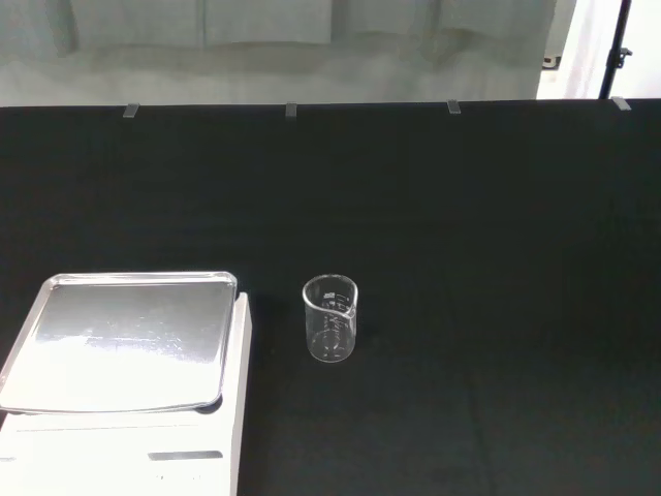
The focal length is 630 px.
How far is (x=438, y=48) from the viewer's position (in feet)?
4.179

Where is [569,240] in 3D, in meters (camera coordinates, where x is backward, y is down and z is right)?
(-0.781, -0.011, 0.290)

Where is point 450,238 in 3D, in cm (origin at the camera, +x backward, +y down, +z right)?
(-78.3, -1.4, 14.6)

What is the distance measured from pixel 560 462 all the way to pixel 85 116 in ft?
2.788

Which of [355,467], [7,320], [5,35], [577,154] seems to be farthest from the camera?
[5,35]

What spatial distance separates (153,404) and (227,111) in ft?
2.070

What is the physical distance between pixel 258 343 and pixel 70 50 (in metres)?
0.850

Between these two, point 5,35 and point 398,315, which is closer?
point 398,315

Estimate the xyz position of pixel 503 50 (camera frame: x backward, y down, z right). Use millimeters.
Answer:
(-1290, -405, 345)

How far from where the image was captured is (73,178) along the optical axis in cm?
88.0

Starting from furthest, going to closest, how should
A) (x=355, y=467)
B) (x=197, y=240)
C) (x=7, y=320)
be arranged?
(x=197, y=240)
(x=7, y=320)
(x=355, y=467)

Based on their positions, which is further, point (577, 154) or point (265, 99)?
point (265, 99)

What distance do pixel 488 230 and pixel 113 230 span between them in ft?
1.540

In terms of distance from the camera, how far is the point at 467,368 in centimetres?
62.6

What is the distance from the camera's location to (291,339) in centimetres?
65.5

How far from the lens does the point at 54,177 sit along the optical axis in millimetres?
882

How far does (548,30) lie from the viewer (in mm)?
1282

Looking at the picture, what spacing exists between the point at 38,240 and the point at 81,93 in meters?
0.594

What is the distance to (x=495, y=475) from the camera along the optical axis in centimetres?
53.9

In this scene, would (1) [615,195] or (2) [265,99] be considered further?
(2) [265,99]

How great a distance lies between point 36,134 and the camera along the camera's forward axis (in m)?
0.970

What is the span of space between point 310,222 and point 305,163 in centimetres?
13.9

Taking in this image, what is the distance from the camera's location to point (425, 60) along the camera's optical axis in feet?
4.229
